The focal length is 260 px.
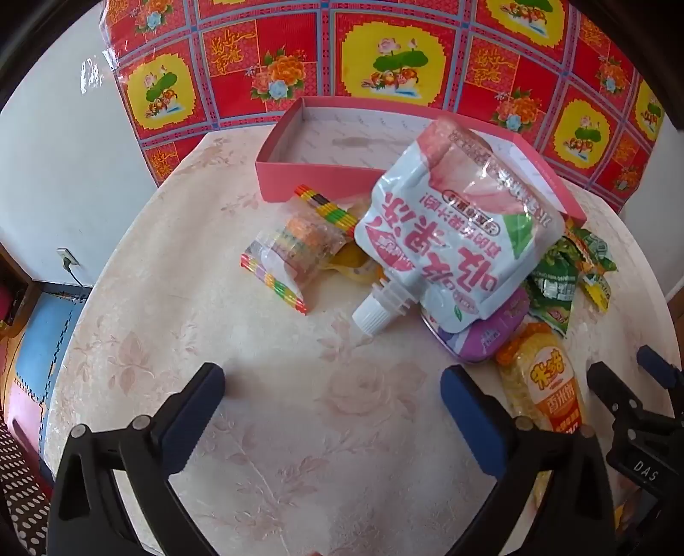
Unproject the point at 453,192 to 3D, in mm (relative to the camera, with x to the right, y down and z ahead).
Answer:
(46, -37, 85)

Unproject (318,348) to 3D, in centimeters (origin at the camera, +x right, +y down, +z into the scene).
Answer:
(-0.6, 2.6, 11.9)

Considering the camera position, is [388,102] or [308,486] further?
[388,102]

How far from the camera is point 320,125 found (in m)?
0.250

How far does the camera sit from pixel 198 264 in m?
0.146

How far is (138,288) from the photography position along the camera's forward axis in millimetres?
134

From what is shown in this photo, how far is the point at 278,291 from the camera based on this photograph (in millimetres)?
131

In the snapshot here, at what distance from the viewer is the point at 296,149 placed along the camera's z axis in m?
0.217

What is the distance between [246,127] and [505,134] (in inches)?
12.87

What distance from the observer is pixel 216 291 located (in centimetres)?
13.6

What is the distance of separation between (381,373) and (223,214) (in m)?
0.148

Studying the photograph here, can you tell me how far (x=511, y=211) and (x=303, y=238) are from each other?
8.8 cm

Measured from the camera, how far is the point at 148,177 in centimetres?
33.2

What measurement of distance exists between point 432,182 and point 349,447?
0.110m

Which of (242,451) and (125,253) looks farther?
(125,253)

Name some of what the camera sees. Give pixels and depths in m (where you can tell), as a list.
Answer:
- pink box (316,180): 0.157 m
- clear rainbow-edged candy bag (295,248)
- white-and-pink spouted drink pouch (458,227): 0.087 m
- purple packet (492,329): 0.105 m
- rice-cracker pack (543,385): 0.085 m

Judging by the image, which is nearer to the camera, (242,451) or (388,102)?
(242,451)

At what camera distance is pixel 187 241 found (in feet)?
0.513
